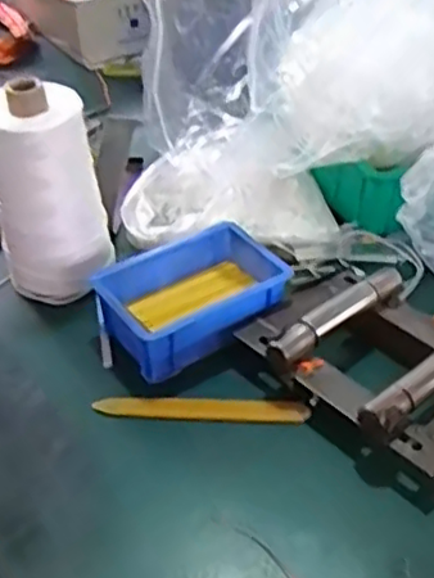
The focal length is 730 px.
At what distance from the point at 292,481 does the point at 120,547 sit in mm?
135

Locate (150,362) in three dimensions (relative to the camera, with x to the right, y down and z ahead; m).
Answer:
(-0.052, 0.059, 0.578)

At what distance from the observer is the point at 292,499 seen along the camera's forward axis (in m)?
0.511

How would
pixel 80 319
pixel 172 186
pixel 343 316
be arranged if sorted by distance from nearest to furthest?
pixel 343 316 → pixel 80 319 → pixel 172 186

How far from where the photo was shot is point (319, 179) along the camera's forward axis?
2.493 ft

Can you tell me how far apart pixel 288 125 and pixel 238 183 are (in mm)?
67

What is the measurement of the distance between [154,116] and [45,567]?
460 millimetres

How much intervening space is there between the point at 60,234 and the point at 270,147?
201 mm

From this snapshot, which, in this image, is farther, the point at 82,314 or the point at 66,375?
the point at 82,314

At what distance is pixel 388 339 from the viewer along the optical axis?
0.611m

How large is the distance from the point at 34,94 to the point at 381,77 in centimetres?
29.1

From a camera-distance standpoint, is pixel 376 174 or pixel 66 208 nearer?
pixel 66 208

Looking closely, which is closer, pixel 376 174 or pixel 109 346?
pixel 109 346

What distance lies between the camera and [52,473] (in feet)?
1.703

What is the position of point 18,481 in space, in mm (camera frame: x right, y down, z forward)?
(-142, 137, 511)

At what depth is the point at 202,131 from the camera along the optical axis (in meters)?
0.750

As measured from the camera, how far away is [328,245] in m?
0.731

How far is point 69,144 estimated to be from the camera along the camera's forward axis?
0.611 m

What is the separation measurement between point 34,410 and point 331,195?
369 mm

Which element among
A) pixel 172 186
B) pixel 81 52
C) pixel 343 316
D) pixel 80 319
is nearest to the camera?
pixel 343 316

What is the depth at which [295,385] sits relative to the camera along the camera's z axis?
56.6 cm

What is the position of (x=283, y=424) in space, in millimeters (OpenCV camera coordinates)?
(52, 107, 566)

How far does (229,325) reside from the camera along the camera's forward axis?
61.1 centimetres
